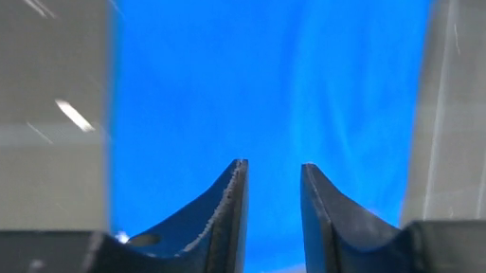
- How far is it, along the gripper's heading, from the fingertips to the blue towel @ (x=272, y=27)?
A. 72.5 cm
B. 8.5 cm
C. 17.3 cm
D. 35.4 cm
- C.
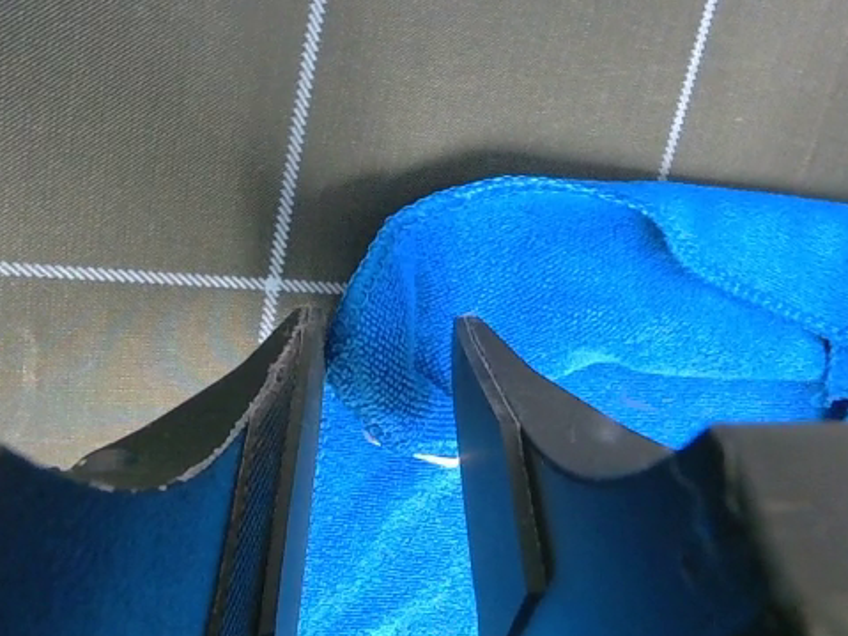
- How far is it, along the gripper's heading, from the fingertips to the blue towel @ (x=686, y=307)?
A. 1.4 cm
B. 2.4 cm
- B.
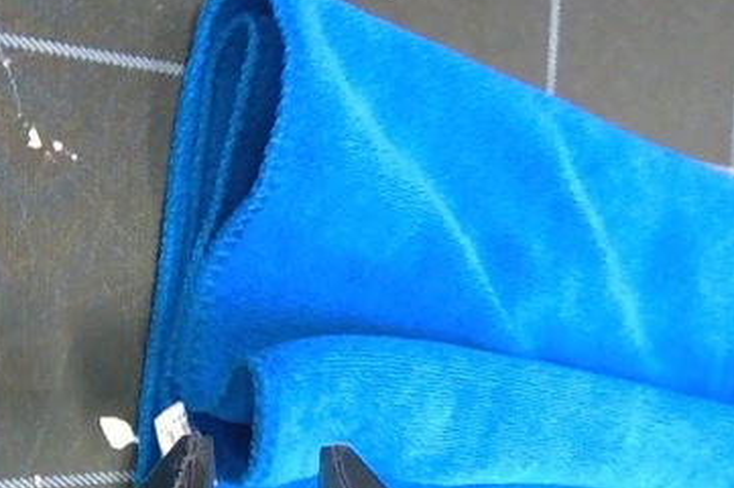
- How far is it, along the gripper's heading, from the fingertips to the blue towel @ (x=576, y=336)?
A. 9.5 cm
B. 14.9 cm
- A.
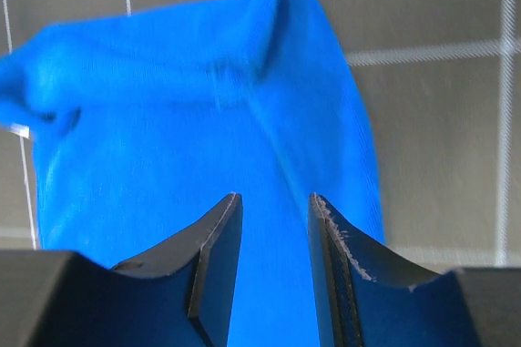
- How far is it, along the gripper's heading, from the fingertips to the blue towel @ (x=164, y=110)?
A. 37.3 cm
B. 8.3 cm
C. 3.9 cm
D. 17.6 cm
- B.
